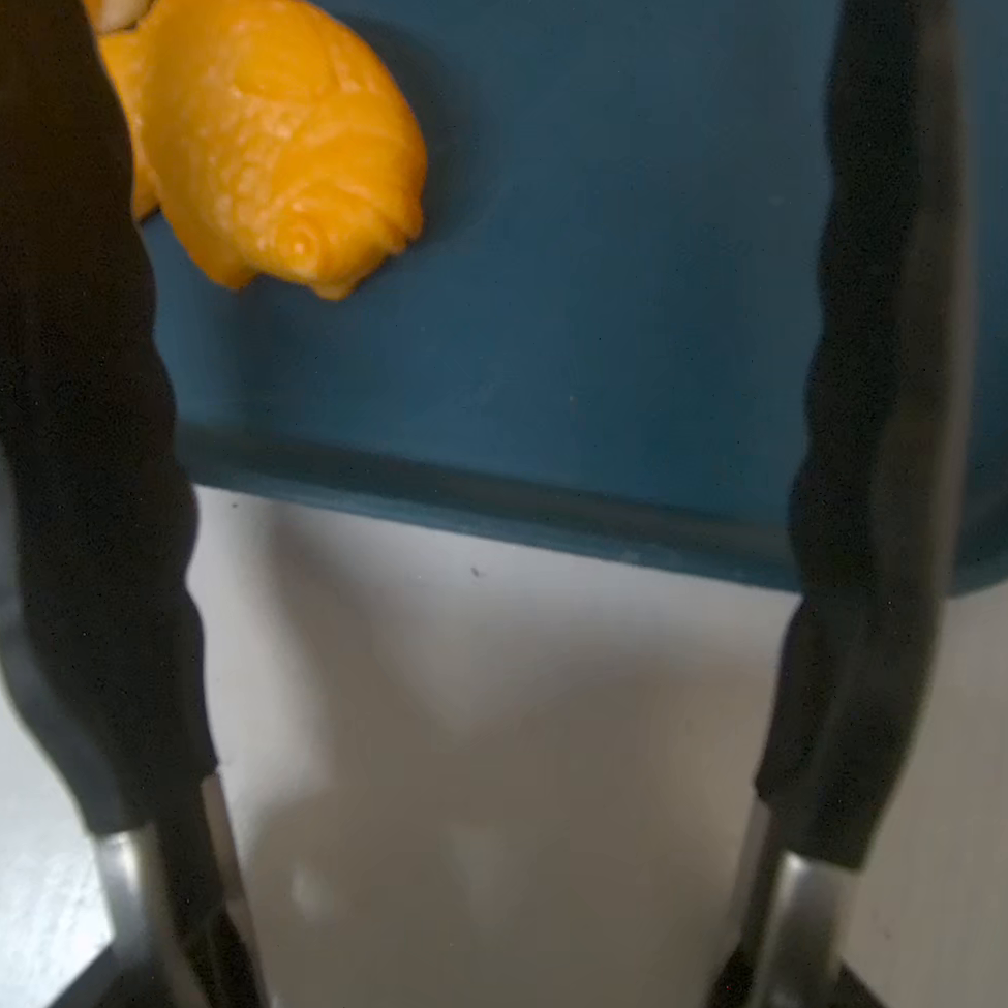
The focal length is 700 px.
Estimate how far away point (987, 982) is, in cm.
9.6
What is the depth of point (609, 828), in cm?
10.2
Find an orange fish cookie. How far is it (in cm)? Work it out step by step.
Location: (262, 99)
Edge pixels: (149, 13), (372, 269)
Apparent size = √((372 − 149)² + (269 − 13)²) = 340 px
True size ≈ 4.8 cm
Depth = focal length × true size / apparent size = 700 × 4.8 / 340 = 9.9 cm
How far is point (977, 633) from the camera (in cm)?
10.1
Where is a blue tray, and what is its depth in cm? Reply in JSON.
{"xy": [551, 388], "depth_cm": 10.6}
